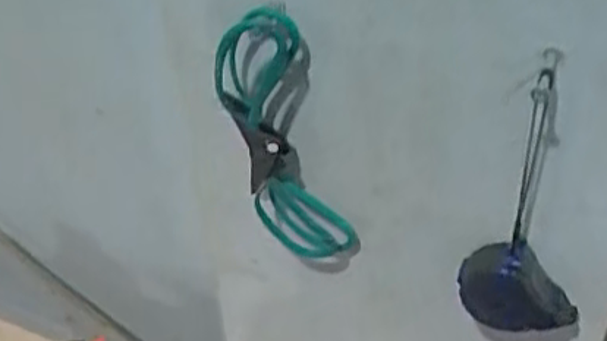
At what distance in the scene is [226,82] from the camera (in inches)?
24.77

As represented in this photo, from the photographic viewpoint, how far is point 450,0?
51.1 cm

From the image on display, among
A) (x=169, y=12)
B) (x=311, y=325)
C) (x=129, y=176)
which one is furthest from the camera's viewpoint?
(x=129, y=176)

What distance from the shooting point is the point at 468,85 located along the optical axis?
561 millimetres

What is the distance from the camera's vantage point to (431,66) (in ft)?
1.84

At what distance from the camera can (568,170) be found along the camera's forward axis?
571 mm

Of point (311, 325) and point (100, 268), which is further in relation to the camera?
point (100, 268)

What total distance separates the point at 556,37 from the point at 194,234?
0.64m

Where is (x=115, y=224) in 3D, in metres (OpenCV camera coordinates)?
(-0.248, 0.071, 1.092)

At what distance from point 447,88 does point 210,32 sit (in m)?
0.24

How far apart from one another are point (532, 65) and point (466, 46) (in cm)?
4.3

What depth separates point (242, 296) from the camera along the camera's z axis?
0.85 metres

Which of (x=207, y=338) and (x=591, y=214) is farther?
(x=207, y=338)

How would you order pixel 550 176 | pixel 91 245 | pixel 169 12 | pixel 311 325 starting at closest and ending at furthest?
pixel 550 176
pixel 169 12
pixel 311 325
pixel 91 245

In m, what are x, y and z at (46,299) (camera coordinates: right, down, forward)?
(-0.391, 0.196, 1.256)

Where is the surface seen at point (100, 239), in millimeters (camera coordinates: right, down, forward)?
(-276, 94, 1125)

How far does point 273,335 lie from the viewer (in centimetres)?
87.7

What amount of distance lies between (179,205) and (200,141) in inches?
5.64

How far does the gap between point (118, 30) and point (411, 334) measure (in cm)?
38.7

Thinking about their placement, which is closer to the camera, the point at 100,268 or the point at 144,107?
the point at 144,107

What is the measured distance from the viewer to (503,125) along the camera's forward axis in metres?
0.57

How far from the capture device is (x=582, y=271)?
25.03 inches
